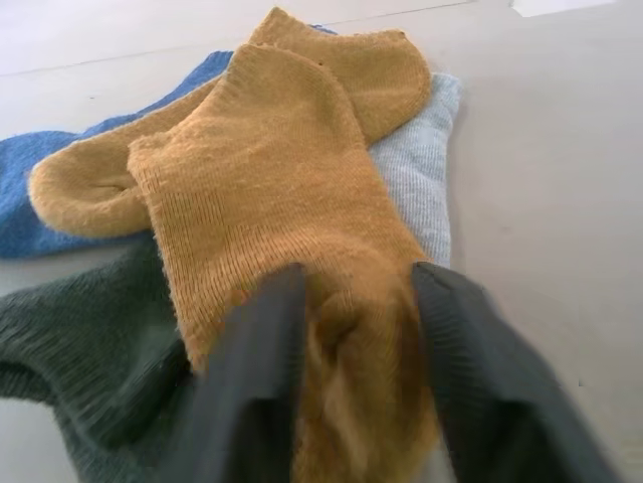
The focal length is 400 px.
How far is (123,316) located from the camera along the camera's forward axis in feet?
0.316

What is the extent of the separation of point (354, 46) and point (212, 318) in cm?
16.1

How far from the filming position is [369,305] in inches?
3.13

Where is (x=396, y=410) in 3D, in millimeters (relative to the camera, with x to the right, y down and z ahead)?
(14, 32, 75)

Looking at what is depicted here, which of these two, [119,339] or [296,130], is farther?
[296,130]

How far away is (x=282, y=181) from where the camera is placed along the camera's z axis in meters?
0.123

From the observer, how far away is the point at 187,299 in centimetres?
8.5

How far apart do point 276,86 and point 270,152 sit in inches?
1.48

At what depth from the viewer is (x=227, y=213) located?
10.0 centimetres

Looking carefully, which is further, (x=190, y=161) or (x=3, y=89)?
(x=3, y=89)

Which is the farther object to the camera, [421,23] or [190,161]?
[421,23]

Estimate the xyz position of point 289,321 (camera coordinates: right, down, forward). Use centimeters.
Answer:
(-0.5, 1.3, 6.4)

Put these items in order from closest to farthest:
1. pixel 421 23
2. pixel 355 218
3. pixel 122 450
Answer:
pixel 122 450 → pixel 355 218 → pixel 421 23

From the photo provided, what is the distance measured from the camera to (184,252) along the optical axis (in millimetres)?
92

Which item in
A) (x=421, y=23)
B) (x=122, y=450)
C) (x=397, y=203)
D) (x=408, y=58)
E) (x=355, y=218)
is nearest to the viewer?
(x=122, y=450)

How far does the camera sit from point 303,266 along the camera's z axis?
86 millimetres

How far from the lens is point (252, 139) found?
14.9 cm

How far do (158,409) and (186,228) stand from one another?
0.041 m

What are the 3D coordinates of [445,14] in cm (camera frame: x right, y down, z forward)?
(8.3, -15.2, 26.2)

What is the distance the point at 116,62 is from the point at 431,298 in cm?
31.9

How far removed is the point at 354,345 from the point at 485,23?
24.9 centimetres

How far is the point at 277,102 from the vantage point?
0.534 ft

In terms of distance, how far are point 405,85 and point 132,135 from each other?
122mm
